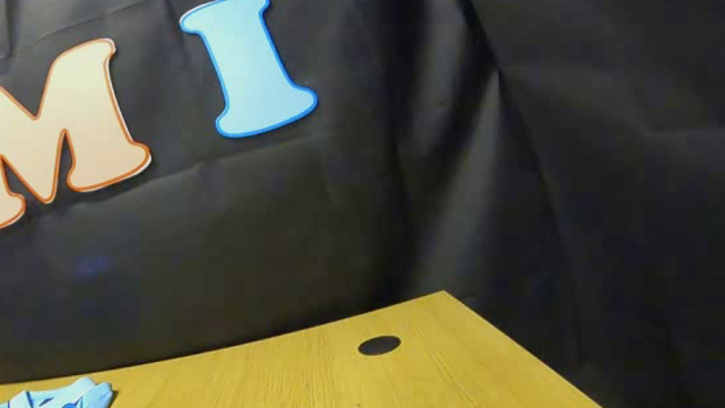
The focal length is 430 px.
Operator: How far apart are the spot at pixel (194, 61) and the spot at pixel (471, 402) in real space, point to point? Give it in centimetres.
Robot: 70.4 cm
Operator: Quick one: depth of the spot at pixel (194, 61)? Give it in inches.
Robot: 26.1 in
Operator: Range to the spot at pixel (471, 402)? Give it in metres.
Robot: 0.340 m
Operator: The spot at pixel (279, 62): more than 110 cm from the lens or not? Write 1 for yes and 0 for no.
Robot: 0
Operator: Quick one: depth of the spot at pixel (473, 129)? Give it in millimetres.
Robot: 741 mm
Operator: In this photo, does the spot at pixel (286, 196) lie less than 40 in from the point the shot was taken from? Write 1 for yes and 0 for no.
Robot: 1
